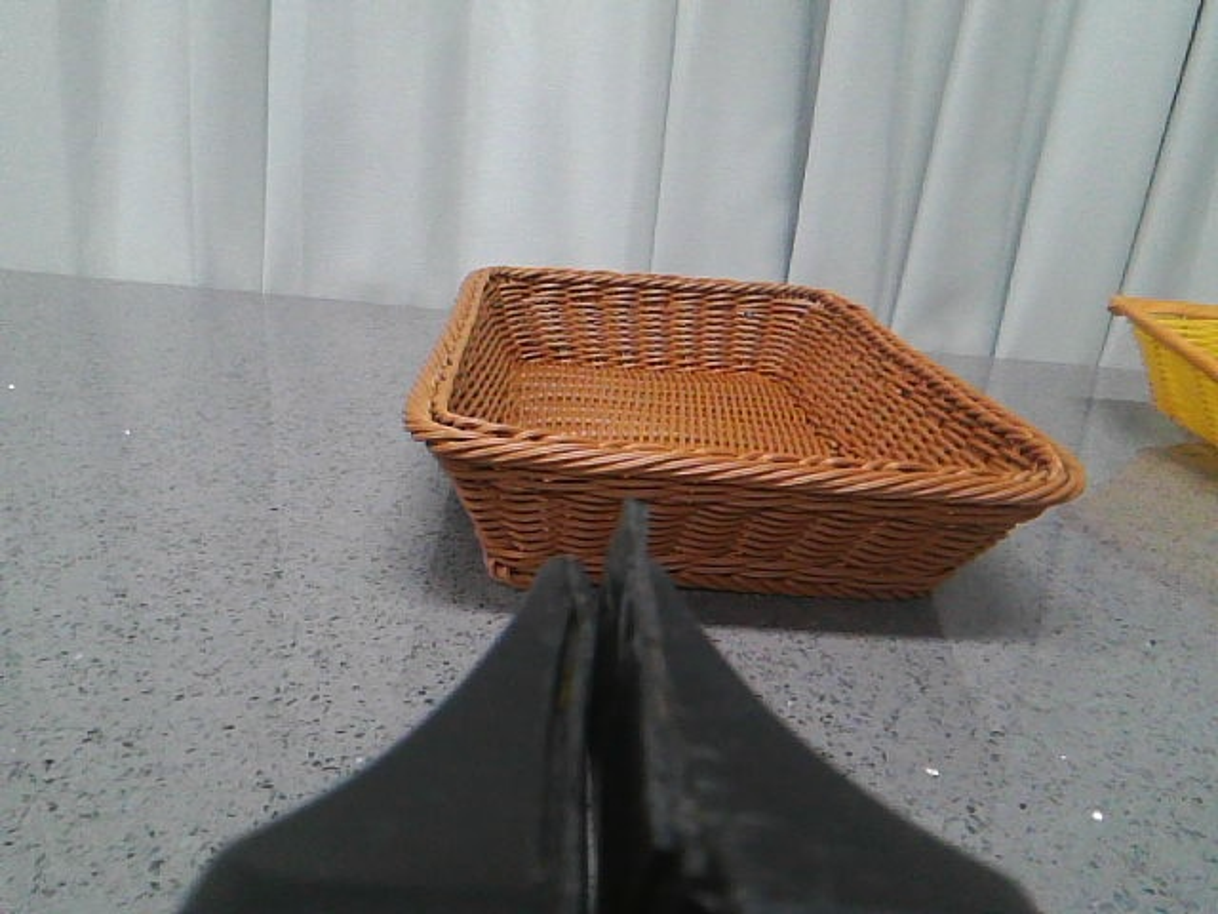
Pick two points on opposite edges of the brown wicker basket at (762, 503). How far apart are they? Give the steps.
Real size ≈ 24.0 cm
Edge pixels: (405, 422), (1063, 448)
Apparent size = √((1063 − 405)² + (448 − 422)²) = 659 px
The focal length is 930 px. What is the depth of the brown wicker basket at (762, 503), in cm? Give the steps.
Depth = focal length × real size ÷ apparent size = 930 × 24.0 ÷ 659 = 33.9 cm
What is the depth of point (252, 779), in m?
0.242
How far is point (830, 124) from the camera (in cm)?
74.1
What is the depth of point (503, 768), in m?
0.071
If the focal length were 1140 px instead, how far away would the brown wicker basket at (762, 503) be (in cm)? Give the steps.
Depth = focal length × real size ÷ apparent size = 1140 × 24.0 ÷ 659 = 41.5 cm
